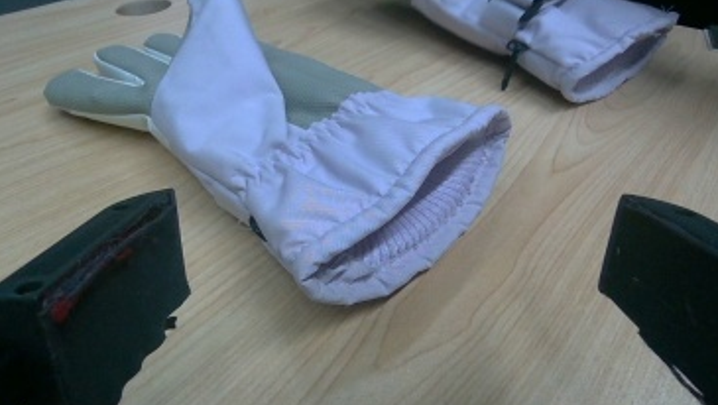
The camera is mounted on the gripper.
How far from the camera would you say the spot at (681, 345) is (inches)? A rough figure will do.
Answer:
It's about 3 in away.
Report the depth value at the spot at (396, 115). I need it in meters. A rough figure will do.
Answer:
0.18 m or so.
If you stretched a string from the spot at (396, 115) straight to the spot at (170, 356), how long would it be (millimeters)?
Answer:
Approximately 122 mm.
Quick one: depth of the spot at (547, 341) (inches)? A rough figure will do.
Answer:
Approximately 5 in.
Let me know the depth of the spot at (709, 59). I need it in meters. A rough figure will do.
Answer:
The spot at (709, 59) sits about 0.29 m away.
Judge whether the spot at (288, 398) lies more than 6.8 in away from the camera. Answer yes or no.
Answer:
No
